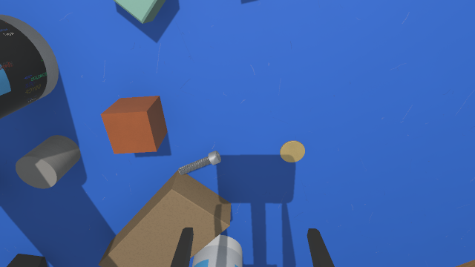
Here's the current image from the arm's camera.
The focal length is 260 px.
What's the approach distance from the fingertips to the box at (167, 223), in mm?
83
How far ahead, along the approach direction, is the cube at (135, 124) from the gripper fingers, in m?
0.088
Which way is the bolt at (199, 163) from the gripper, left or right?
left
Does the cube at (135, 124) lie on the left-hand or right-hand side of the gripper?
left
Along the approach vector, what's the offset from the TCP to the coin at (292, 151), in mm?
118
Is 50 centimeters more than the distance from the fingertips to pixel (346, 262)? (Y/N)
Y
